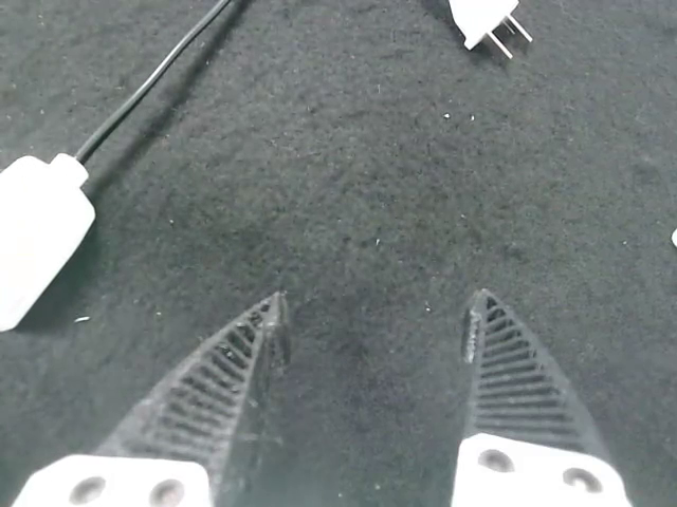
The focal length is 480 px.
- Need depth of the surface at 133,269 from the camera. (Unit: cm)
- around 16.3 cm
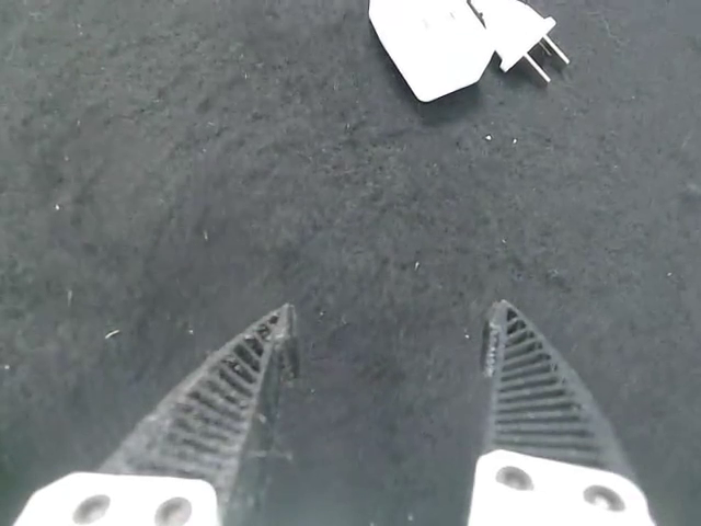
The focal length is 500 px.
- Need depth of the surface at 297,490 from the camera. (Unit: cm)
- around 14.8 cm
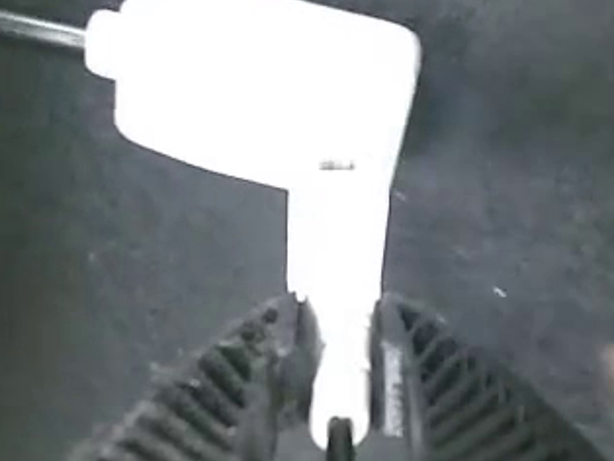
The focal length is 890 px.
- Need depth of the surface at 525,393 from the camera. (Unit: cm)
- around 10.8 cm
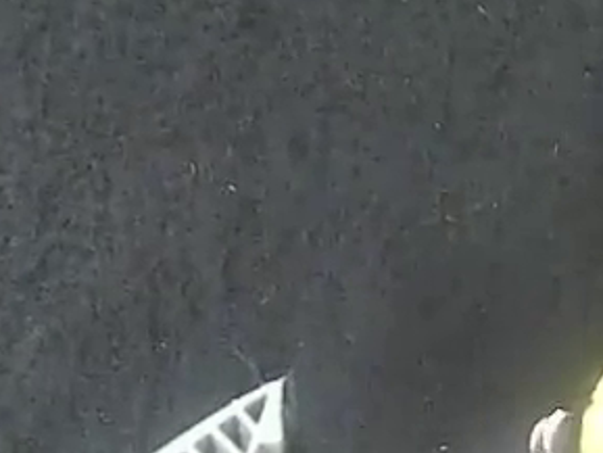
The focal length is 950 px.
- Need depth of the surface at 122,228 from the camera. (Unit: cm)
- around 20.0 cm
